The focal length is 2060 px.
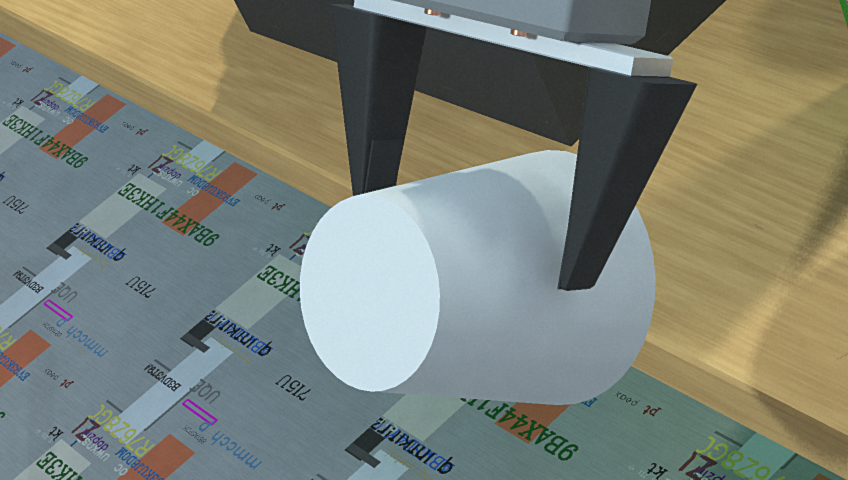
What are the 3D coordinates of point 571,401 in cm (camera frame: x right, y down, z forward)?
(4.6, 5.0, 63.9)

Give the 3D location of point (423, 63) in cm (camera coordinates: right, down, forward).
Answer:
(0.0, -8.6, 100.9)

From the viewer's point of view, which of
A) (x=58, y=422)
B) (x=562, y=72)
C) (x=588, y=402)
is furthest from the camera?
(x=58, y=422)

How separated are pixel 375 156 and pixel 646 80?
10.8 centimetres

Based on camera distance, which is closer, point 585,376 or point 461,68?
point 585,376

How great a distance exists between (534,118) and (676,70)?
7.1 centimetres

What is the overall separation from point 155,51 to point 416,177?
0.248 meters

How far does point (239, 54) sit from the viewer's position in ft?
3.700

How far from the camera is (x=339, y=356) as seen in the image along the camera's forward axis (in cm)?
59.6

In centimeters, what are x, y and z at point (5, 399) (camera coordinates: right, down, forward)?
(-45.8, 17.4, 225.3)

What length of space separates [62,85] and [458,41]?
1.829 m

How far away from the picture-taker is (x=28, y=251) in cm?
245.6

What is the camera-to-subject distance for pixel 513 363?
1.956 ft

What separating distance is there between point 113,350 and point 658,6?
1376mm

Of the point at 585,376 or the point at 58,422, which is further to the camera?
the point at 58,422

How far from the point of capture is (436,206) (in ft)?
1.914

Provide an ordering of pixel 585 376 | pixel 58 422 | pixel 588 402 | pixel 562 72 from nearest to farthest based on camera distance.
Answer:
pixel 585 376
pixel 562 72
pixel 588 402
pixel 58 422

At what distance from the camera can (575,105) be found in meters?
0.948

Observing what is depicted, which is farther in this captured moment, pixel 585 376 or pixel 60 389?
pixel 60 389

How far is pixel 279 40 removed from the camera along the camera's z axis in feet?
3.677

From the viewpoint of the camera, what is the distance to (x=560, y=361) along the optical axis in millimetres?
607

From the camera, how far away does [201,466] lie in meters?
2.048

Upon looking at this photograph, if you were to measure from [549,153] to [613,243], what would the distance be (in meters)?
0.062
